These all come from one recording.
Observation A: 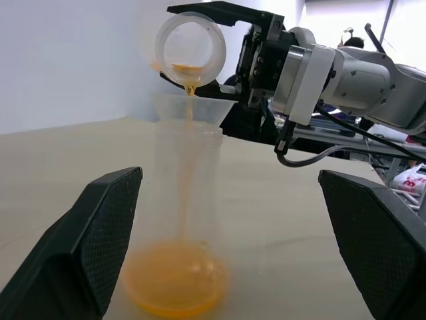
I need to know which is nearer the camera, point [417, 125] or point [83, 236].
point [83, 236]
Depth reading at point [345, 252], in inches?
3.2 in
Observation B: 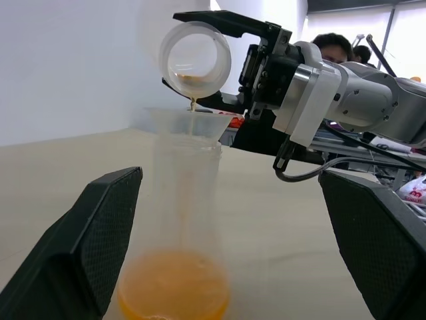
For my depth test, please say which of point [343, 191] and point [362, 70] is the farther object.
point [362, 70]
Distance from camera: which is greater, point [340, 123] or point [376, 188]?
point [340, 123]
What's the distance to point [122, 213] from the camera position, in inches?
3.2 in
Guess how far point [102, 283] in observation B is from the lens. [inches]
2.6 in
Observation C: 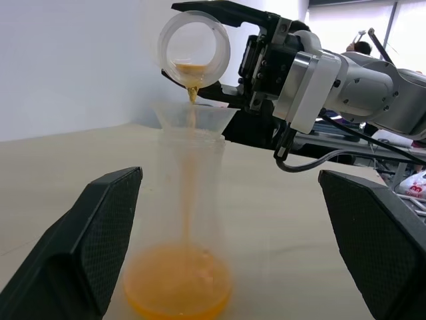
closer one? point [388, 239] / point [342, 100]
point [388, 239]
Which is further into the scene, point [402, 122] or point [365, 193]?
point [402, 122]
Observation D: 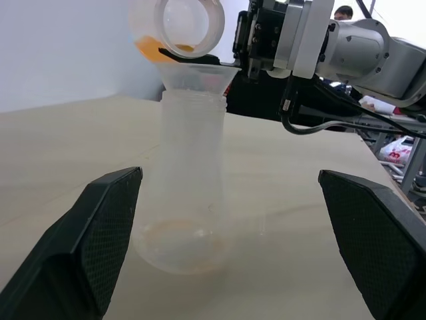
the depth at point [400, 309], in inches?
2.4 in
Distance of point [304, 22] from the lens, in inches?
7.8 in
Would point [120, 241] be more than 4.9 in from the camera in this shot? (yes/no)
no
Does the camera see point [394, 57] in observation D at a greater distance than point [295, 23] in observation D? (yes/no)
yes
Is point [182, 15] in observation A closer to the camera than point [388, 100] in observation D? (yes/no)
yes
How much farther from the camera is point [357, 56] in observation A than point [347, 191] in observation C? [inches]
6.0 in
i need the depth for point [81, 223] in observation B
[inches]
2.4 in
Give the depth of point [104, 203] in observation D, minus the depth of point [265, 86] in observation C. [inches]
-5.3 in
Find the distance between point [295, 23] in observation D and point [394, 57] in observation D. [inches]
4.6 in
